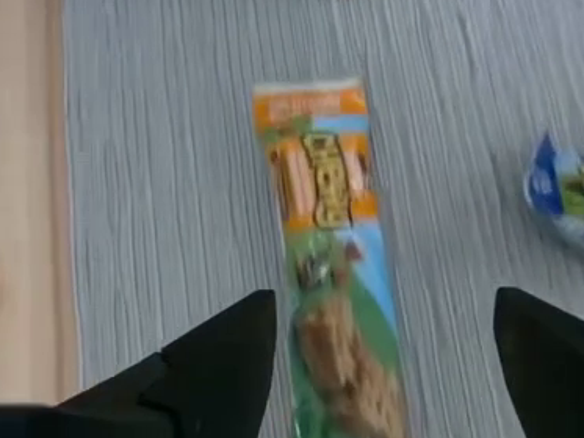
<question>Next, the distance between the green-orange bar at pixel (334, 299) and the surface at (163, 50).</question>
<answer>roughly 11.5 centimetres</answer>
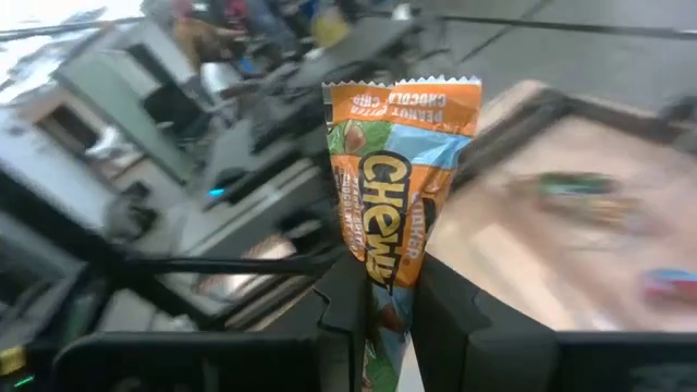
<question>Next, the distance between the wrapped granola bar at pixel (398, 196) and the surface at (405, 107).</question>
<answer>roughly 2.0 centimetres</answer>
